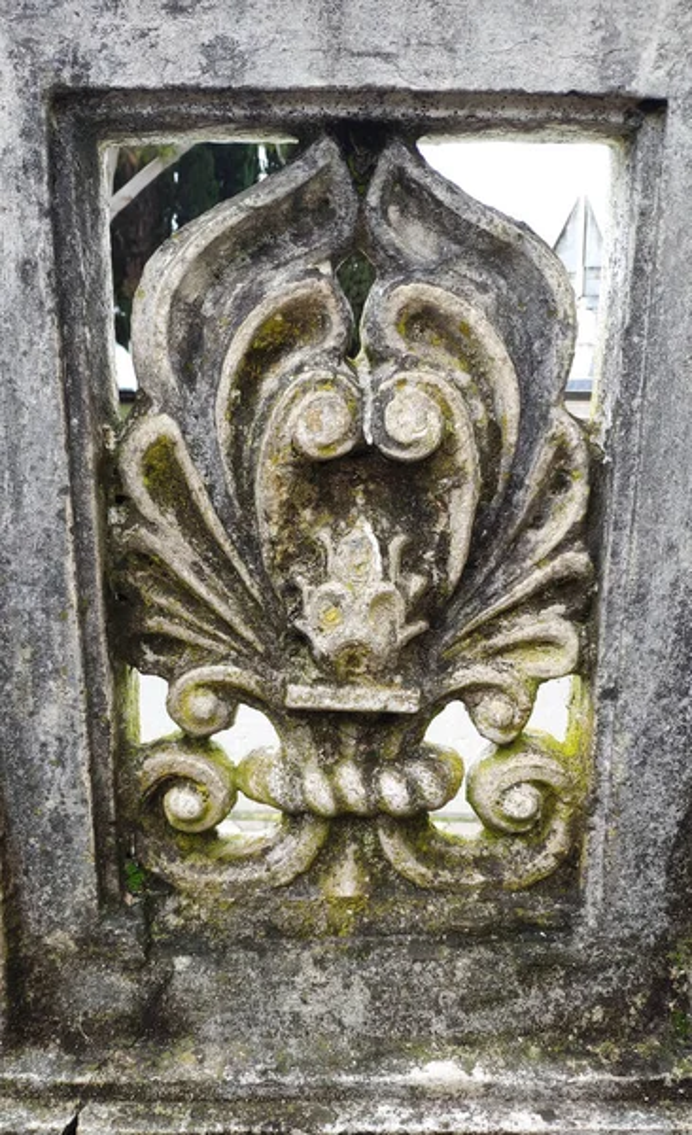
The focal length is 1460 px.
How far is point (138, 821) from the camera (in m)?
1.192
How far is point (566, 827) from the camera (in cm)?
118.8
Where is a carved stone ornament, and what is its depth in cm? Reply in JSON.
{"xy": [350, 530], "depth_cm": 115.1}
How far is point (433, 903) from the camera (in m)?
1.193
